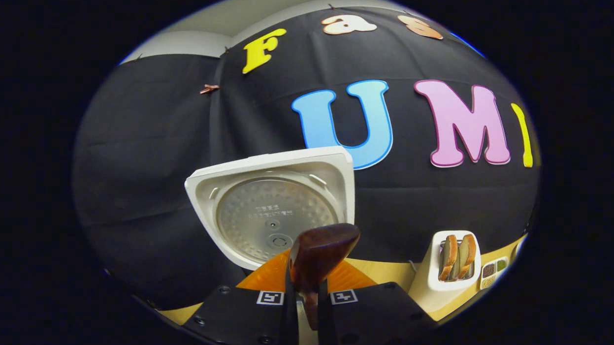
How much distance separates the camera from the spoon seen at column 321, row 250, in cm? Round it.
6 cm.
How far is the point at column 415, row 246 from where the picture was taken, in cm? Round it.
38 cm.
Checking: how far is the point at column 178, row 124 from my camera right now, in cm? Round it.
57 cm.
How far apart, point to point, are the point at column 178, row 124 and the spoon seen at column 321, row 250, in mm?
893 mm.
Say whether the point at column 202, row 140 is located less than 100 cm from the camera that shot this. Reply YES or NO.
YES.
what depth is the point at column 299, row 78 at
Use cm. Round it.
44 cm.
